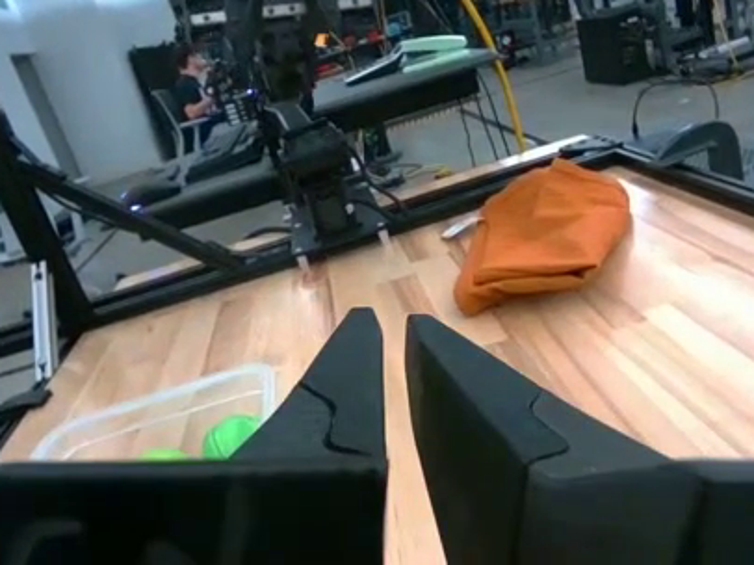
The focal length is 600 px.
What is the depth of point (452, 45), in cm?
104.8
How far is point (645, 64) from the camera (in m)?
4.283
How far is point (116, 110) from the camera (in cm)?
521.5
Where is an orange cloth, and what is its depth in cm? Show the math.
Position in the image: (554, 223)
Edge pixels: (471, 249), (629, 207)
Size in the image = √((629 − 471)² + (249 − 207)²) = 163 px
Real size ≈ 15.7 cm
Depth = focal length × real size ÷ size in the image = 600 × 15.7 ÷ 163 = 57.8 cm
